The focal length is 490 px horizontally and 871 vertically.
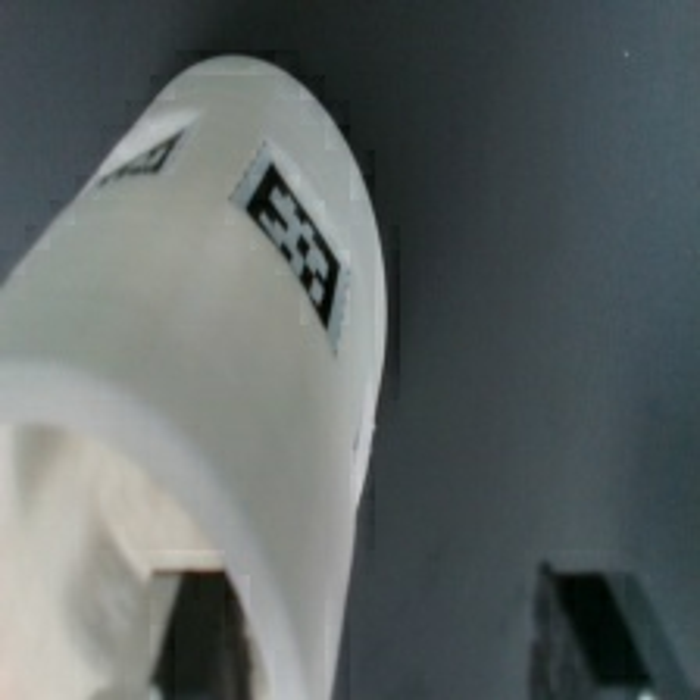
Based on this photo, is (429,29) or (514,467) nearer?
(429,29)

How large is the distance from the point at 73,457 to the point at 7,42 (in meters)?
0.078

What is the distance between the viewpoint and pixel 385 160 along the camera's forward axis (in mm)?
149

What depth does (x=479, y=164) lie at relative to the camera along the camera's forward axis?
0.149 meters

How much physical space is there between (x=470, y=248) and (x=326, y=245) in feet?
0.202

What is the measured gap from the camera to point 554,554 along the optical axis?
0.172 m

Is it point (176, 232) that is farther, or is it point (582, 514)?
point (582, 514)

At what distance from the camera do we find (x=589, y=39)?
0.142 metres

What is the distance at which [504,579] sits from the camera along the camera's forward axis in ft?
0.572

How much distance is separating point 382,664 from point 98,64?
0.146 metres

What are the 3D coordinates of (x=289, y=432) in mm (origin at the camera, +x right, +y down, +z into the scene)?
(-10, 7, 72)

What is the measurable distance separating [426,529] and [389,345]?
40mm

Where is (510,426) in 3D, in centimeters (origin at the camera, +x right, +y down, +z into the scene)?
(5.2, 1.5, 16.4)

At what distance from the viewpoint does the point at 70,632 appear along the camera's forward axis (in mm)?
105

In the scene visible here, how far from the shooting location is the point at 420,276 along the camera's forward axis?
0.155 meters

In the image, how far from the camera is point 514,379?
0.527 ft

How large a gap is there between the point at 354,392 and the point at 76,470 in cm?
7.1

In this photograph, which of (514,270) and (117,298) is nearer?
(117,298)

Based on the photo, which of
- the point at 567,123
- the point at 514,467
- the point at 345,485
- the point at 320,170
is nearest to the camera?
the point at 345,485

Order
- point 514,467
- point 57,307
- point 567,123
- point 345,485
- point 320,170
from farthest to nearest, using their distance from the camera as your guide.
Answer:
point 514,467 > point 567,123 > point 320,170 > point 345,485 > point 57,307

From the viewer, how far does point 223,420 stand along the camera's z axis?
6.2cm

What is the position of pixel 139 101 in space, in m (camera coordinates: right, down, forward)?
(-0.064, -0.041, 0.147)

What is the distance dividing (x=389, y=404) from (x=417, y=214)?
0.037 m
